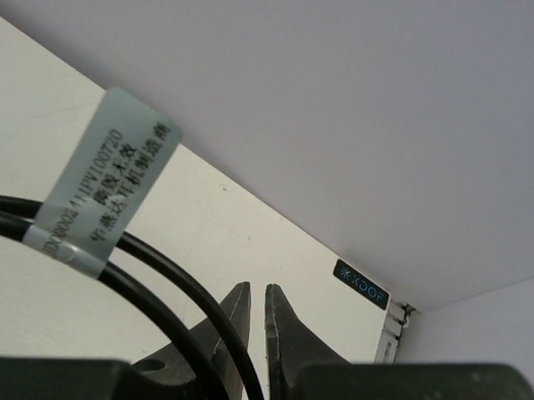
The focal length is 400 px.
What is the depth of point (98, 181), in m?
0.063
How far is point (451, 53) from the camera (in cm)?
35.7
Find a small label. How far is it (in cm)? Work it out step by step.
Position in the image: (125, 148)
Edges: (61, 260), (148, 107)
Size in pixels = √((148 - 61)² + (260 - 107)²) = 176 px
Real size ≈ 2.8 cm
Depth = focal length × real size / size in pixels = 400 × 2.8 / 176 = 6.4 cm
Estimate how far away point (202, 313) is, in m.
0.498
